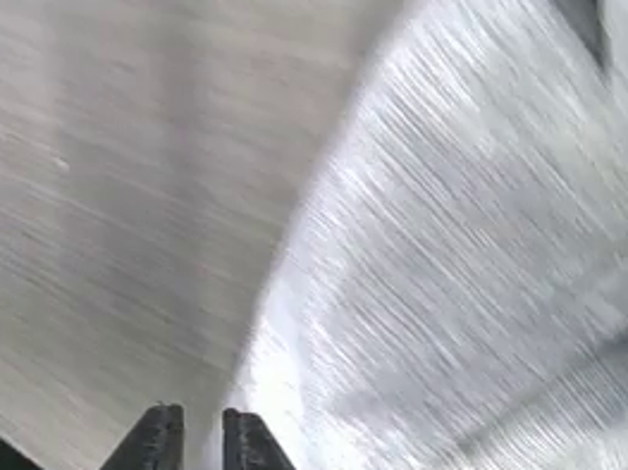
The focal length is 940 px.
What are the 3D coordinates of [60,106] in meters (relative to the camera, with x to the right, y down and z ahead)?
(-0.077, -0.039, 0.283)

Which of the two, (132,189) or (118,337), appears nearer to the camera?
(132,189)

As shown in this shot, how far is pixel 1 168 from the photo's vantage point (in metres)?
0.316

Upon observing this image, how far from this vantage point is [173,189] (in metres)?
0.262

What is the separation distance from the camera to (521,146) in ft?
0.536

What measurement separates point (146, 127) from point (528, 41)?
13.1cm

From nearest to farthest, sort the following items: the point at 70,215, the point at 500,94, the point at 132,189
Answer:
the point at 500,94
the point at 132,189
the point at 70,215

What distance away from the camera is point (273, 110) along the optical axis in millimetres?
229

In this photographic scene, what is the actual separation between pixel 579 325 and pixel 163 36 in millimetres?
132

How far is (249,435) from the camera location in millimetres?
126

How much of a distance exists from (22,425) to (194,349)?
0.132 meters

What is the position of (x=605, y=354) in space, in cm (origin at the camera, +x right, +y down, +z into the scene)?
(5.2, 2.2, 17.1)

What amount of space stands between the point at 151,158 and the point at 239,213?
35mm

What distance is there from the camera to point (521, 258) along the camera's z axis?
170mm

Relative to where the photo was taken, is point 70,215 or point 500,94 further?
point 70,215

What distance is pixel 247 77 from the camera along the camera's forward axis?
23.0cm

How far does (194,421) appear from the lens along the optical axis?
0.291 m

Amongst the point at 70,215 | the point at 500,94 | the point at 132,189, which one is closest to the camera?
the point at 500,94

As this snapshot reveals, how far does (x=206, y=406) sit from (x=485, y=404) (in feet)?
0.413

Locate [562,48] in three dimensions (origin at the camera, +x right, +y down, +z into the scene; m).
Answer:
(0.038, -0.029, 0.154)

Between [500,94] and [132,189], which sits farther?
[132,189]

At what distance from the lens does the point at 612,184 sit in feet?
0.520

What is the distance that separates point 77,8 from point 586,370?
0.171 meters
